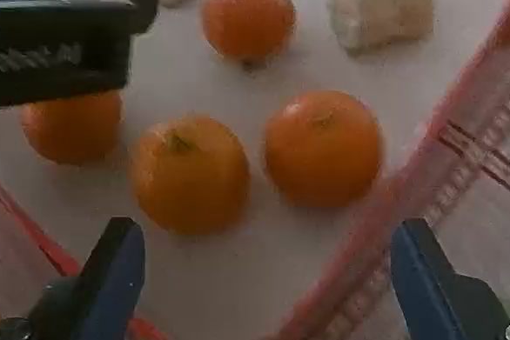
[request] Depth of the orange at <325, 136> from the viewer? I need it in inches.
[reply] 6.0 in.
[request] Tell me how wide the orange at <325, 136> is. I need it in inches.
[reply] 1.4 in.
